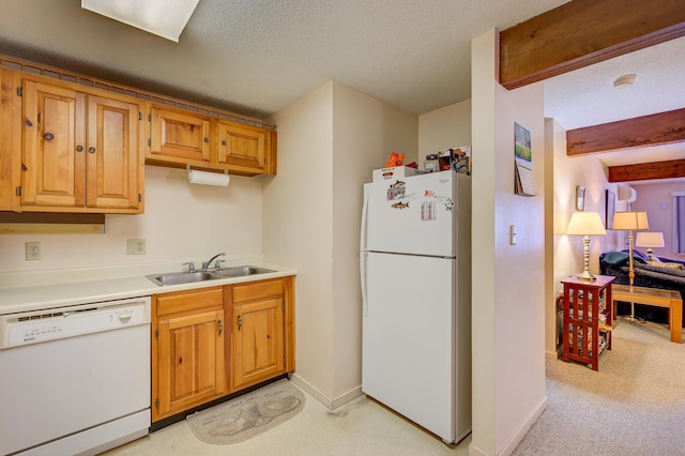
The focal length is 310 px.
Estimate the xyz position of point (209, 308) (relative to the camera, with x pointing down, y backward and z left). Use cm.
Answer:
(56, -218, 93)

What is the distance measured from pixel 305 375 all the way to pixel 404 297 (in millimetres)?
1112

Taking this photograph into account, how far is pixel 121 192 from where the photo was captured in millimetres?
2086

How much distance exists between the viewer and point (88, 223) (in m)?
2.22

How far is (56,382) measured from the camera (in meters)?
1.65

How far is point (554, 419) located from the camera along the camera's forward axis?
83.7 inches

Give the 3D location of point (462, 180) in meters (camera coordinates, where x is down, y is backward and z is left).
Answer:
(-0.29, -1.90, -0.73)

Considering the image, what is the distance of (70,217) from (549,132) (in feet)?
13.3

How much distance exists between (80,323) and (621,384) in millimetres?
3871

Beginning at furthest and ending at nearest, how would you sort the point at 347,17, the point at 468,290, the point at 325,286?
the point at 325,286 > the point at 468,290 > the point at 347,17

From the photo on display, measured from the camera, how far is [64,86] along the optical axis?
1876 millimetres

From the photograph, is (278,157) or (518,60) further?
(278,157)

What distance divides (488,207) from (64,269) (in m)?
2.74

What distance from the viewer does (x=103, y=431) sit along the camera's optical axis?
5.82 ft

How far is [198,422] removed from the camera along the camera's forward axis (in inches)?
81.9

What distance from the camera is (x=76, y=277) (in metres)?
2.16

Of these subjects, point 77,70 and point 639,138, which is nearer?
point 77,70

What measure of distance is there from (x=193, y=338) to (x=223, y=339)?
0.21m

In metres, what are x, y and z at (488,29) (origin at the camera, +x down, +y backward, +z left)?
(-1.06, -1.68, -0.78)

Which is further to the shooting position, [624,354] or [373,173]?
[624,354]

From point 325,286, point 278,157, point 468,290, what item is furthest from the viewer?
point 278,157

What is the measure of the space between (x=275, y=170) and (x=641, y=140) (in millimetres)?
3583

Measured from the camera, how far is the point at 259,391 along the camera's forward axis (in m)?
2.48
